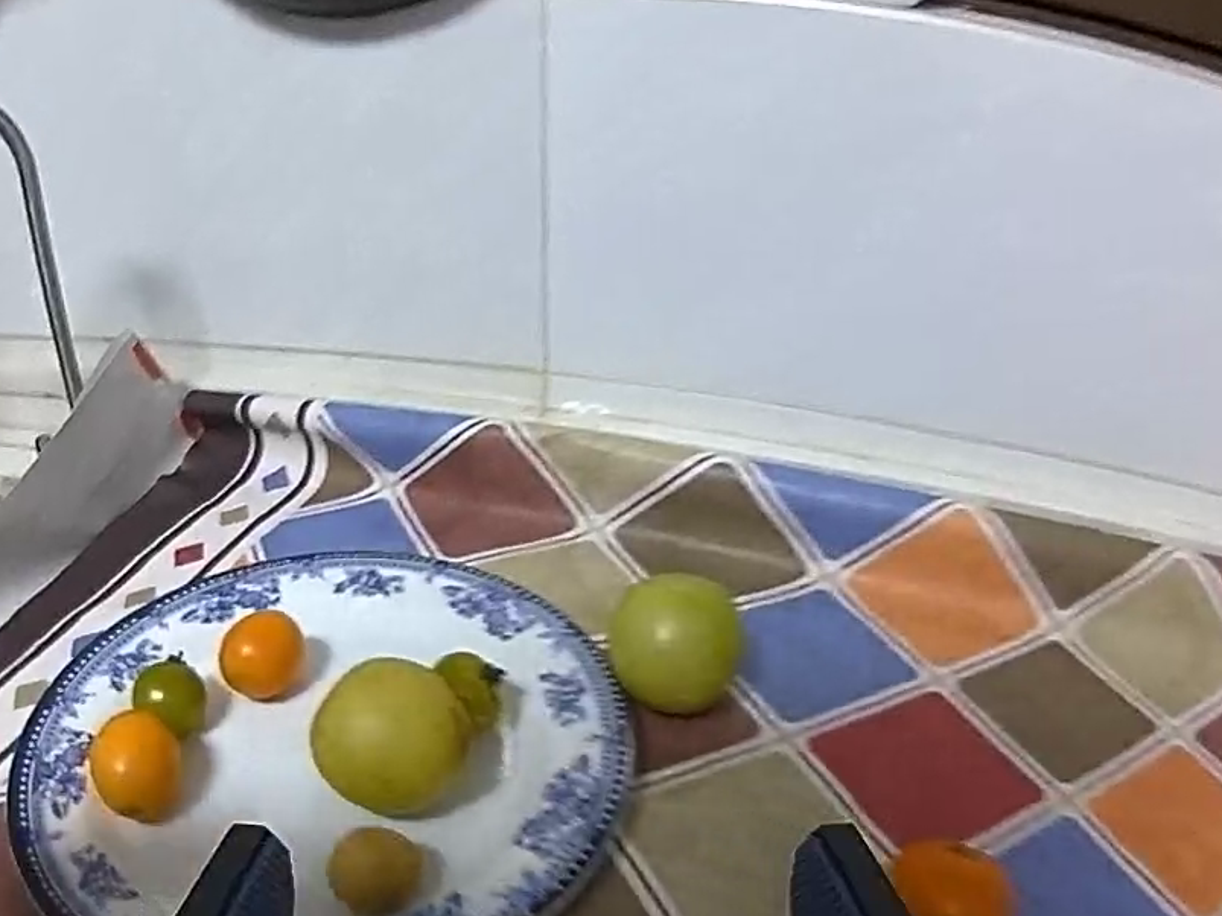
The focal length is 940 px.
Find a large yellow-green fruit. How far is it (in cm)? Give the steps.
Pixel: (388, 735)
Opposite edges: (355, 804), (424, 667)
Size in pixels = √((424 - 355)² + (804 - 667)²) = 153 px
True size ≈ 4.8 cm
Depth = focal length × true size / size in pixels = 940 × 4.8 / 153 = 29.5 cm
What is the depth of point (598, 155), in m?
0.378
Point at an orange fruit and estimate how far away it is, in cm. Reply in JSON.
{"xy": [954, 886], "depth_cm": 23.1}
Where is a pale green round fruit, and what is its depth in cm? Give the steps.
Pixel: (676, 626)
Opposite edges: (675, 574), (675, 714)
Size in pixels = 714 - 574 = 140 px
True size ≈ 4.9 cm
Depth = focal length × true size / size in pixels = 940 × 4.9 / 140 = 32.9 cm
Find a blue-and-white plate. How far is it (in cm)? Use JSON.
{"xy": [524, 831], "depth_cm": 28.5}
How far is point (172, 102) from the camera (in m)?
0.419
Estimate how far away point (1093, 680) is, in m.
0.347
